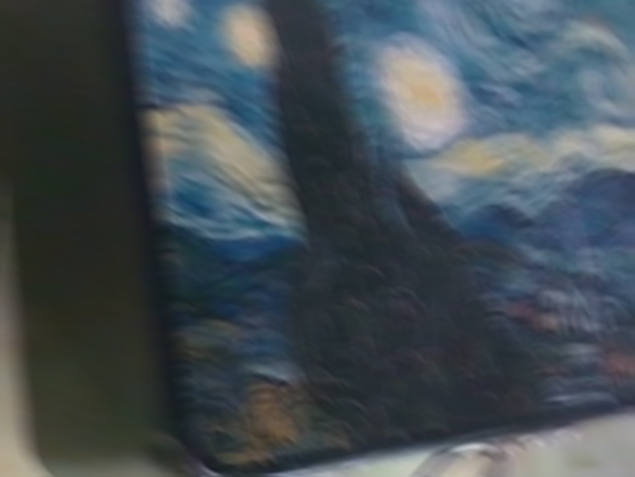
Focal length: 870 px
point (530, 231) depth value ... 0.25 meters.
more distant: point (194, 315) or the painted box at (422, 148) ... The painted box at (422, 148).
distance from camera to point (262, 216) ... 0.19 meters.
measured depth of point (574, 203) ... 0.26 meters.
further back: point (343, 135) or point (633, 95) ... Point (633, 95).
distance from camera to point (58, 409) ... 0.21 meters.
